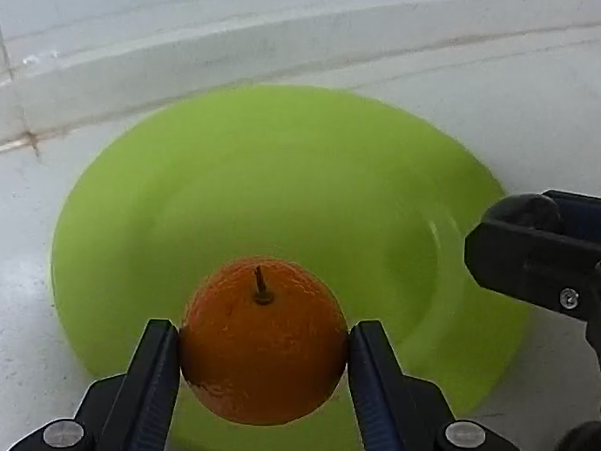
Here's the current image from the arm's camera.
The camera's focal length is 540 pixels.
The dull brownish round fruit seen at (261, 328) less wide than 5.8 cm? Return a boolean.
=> True
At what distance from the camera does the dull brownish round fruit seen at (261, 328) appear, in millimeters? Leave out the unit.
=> 106
